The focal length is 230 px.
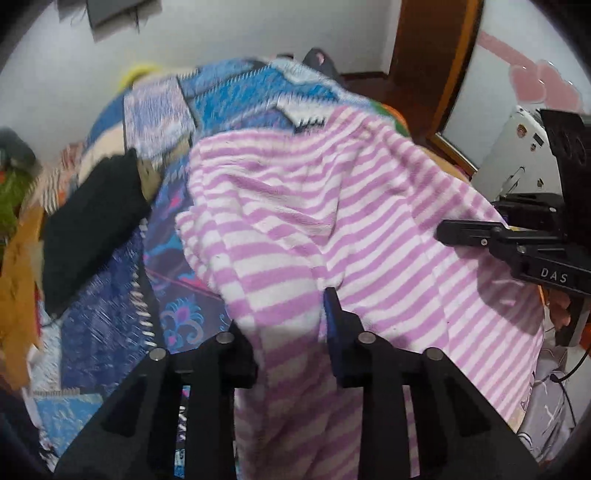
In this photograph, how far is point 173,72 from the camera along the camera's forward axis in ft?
1.571

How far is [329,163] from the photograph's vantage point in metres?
0.171

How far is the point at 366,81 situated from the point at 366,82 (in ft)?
0.108

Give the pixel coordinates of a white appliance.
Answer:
(517, 158)

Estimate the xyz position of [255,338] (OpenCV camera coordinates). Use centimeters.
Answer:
(-1.6, 4.0, 8.3)

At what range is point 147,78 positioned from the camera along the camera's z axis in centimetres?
45.3

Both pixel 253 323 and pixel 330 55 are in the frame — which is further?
pixel 330 55

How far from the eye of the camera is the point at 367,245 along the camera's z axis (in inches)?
6.01

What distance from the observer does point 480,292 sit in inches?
5.12

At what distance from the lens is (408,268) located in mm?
140

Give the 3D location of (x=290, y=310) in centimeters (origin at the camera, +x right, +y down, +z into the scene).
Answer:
(-0.3, 3.2, 9.7)

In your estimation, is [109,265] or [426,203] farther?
[109,265]

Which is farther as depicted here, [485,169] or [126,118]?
[485,169]

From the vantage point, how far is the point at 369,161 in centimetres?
17.7

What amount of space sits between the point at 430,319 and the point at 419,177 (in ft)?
0.358

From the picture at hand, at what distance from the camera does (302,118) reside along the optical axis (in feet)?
0.795

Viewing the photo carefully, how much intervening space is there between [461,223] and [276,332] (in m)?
0.141

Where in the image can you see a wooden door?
(432, 55)

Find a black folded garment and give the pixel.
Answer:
(92, 221)

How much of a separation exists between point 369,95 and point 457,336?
193.2cm
